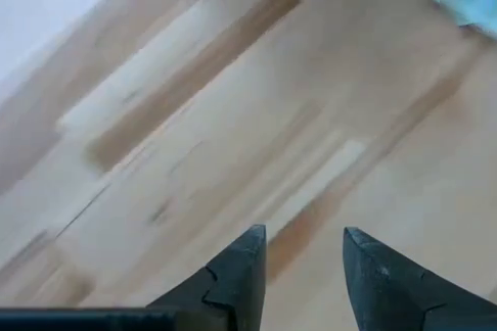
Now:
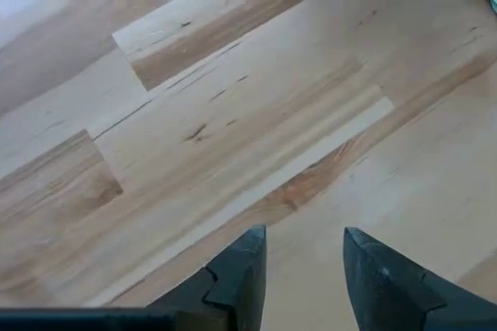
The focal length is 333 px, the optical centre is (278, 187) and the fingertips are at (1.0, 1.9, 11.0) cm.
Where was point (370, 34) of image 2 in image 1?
[325, 70]
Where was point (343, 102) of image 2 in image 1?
[309, 151]
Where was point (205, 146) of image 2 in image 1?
[172, 222]
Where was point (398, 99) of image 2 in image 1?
[366, 139]
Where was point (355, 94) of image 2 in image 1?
[320, 140]
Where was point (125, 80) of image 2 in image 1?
[77, 167]
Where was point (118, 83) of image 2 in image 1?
[70, 172]
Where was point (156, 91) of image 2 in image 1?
[113, 173]
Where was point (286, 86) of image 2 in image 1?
[246, 144]
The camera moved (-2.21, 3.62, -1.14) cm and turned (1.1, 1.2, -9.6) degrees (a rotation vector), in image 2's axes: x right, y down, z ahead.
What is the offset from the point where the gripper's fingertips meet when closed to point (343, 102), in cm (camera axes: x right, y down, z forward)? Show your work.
Match in image 1: (309, 151)
Lens distortion: small
With the camera's turn undone = (309, 151) rotated by (-1.1, -1.2, 9.6) degrees = (307, 163)
Disparity in y = 163 - 102 = 61 px
Pixels from centre = 163 - 187 = -24 px
Depth = (focal length * move down - pixels from centre * move ahead) / disparity = (333 * 3.62 - (-24) * (-1.14)) / 61 = (1205.46 - 27.36) / 61 = 1178.1 / 61 = 19.3 cm
Right of the camera = (x - centre x) * depth / focal length = (343 - 278) * 19.3 / 333 = 3.8 cm
Down from the camera = (y - centre y) * depth / focal length = (102 - 187) * 19.3 / 333 = -4.9 cm
From the fingertips = (right, down, depth) - fingertips = (3.8, -4.9, 19.3) - (1.0, 1.9, 11.0) = (2.8, -6.8, 8.3) cm
Is that point where the fingertips would close? no
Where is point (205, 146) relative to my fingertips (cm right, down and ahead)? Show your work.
Match in image 1: (172, 222)
Lens distortion: small
With the camera's turn undone = (172, 222) rotated by (-1.1, -1.2, 9.6) degrees = (159, 210)
Disparity in y = 210 - 146 = 64 px
Pixels from centre = 210 - 187 = 23 px
Depth = (focal length * move down - pixels from centre * move ahead) / disparity = (333 * 3.62 - 23 * (-1.14)) / 64 = (1205.46 - (-26.22)) / 64 = 1231.68 / 64 = 19.2 cm
Right of the camera = (x - centre x) * depth / focal length = (205 - 278) * 19.2 / 333 = -4.2 cm
Down from the camera = (y - centre y) * depth / focal length = (146 - 187) * 19.2 / 333 = -2.4 cm
From the fingertips = (right, down, depth) - fingertips = (-4.2, -2.4, 19.2) - (1.0, 1.9, 11.0) = (-5.2, -4.3, 8.2) cm
Is that point where the fingertips would close? no
